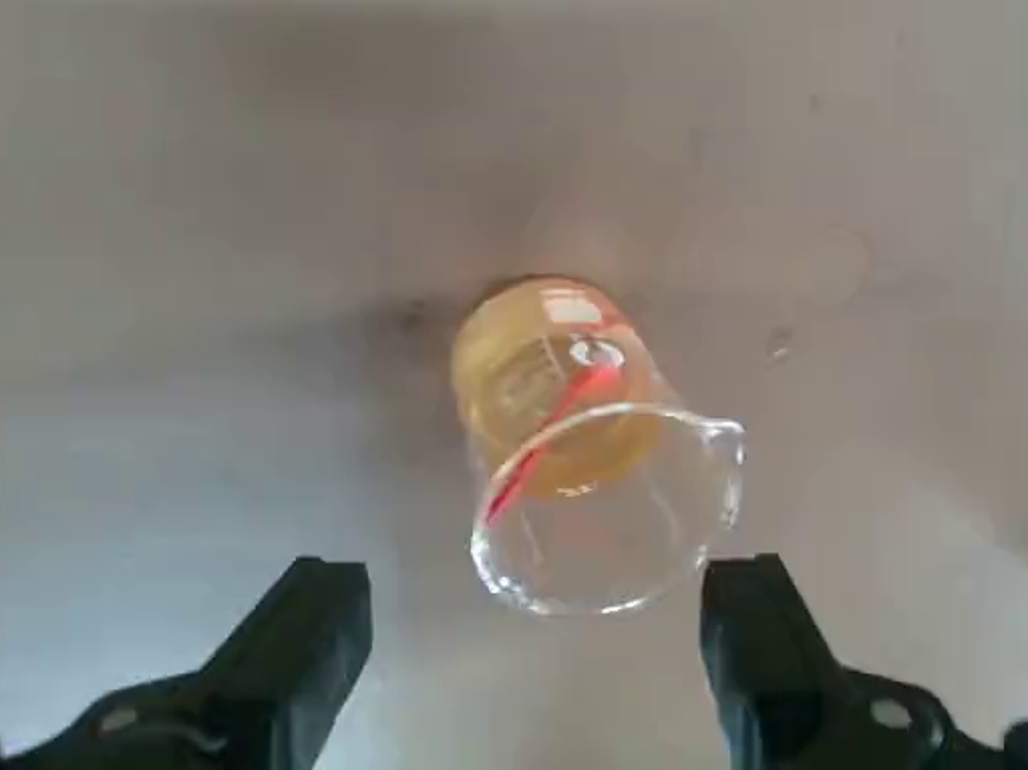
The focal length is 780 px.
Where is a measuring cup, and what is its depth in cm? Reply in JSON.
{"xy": [610, 489], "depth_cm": 26.9}
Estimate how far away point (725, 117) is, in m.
0.272
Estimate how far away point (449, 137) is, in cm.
25.3
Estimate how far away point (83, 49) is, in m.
0.217
